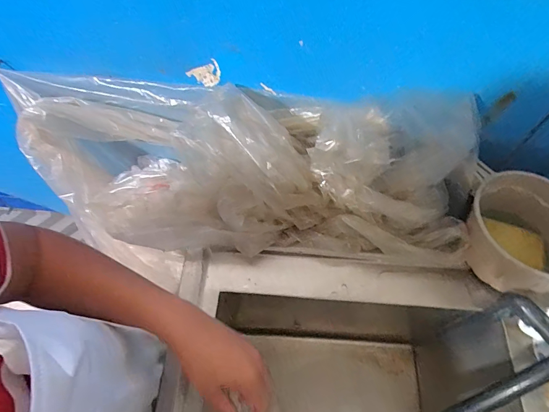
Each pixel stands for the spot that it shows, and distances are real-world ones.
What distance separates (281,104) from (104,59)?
0.302m

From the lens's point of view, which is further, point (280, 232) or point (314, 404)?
point (314, 404)

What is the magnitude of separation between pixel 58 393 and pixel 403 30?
0.544 m

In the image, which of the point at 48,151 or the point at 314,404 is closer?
the point at 48,151

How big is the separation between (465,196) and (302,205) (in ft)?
0.811

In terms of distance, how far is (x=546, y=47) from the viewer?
443 millimetres

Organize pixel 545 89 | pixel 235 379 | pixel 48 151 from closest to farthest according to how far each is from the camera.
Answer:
pixel 235 379
pixel 545 89
pixel 48 151

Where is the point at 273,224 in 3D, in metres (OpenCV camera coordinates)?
(-0.002, 0.027, 0.538)

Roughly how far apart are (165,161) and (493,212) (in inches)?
24.40

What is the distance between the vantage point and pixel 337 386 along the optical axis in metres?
0.801

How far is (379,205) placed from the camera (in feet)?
1.782

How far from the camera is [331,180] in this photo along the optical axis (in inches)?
20.55

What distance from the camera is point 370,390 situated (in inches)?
31.18

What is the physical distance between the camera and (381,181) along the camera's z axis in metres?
0.522

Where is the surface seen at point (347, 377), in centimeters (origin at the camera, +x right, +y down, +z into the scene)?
(16.4, 38.7, 80.7)

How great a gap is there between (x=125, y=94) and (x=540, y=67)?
0.600 m

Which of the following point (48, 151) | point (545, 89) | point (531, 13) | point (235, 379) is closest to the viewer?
point (235, 379)

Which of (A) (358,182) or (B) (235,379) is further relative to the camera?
(A) (358,182)

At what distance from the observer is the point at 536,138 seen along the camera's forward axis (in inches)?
21.49

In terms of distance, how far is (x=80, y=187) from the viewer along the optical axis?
1.951 ft

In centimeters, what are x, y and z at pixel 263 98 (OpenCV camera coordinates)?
(-1.8, -16.8, 56.1)

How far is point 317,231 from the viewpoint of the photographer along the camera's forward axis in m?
0.556

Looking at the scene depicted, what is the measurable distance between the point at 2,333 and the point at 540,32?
1.990 feet
